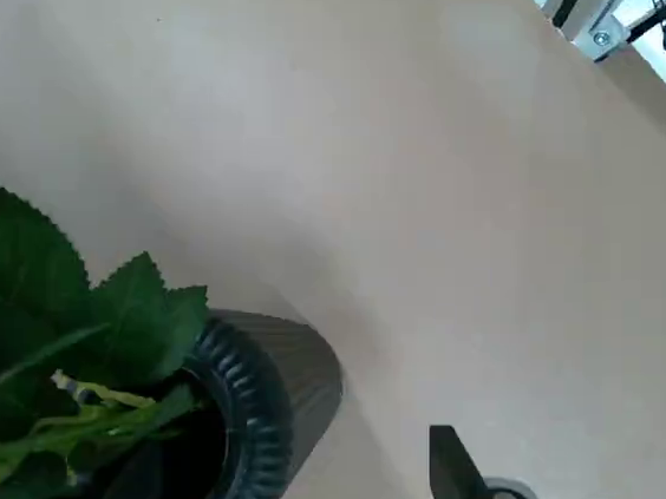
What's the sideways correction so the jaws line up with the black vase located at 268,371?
left by 1.4 cm
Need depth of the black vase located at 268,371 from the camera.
18.6 cm
